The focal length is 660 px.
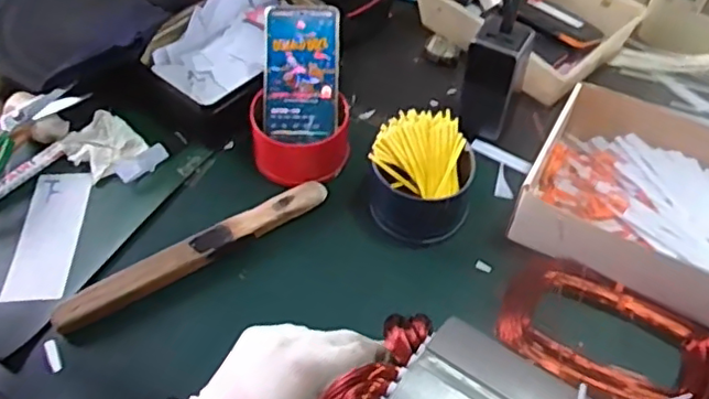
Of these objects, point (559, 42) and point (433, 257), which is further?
point (559, 42)

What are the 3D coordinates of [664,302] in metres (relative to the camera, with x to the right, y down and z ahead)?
(0.288, 0.096, 0.609)

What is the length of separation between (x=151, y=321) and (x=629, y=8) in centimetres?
66.6

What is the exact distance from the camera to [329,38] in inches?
27.33

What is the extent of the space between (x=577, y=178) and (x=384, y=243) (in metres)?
0.210

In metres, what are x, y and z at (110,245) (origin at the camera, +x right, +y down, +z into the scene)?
(-0.244, 0.046, 0.655)

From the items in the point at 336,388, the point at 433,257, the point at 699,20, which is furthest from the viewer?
the point at 699,20

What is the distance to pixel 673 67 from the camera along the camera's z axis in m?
0.798

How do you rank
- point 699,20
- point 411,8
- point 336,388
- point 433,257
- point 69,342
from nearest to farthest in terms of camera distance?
1. point 336,388
2. point 69,342
3. point 433,257
4. point 699,20
5. point 411,8

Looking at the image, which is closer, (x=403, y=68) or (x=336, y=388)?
(x=336, y=388)

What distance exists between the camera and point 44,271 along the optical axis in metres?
0.630

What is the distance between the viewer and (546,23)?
839 millimetres

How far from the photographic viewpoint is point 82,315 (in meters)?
0.593

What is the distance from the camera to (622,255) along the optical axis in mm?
615

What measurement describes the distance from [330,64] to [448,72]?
0.693ft

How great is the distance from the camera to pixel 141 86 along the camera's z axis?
0.731 m

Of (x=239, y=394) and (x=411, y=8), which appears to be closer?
(x=239, y=394)

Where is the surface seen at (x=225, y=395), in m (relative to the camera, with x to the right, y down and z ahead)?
(-0.083, 0.125, 0.419)

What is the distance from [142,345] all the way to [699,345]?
1.634 feet

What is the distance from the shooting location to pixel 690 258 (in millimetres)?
616

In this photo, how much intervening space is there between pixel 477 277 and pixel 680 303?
0.610 ft

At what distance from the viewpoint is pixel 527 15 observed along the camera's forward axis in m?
0.840

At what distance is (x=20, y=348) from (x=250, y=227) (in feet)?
0.766
